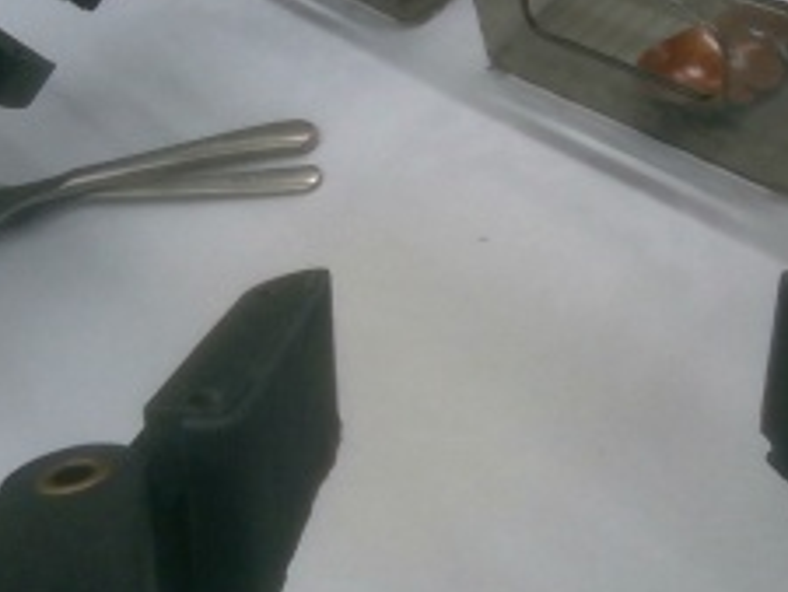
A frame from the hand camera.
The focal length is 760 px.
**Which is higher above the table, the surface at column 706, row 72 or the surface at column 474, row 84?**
the surface at column 706, row 72

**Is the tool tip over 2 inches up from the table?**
yes

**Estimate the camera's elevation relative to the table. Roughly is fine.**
roughly 8 inches

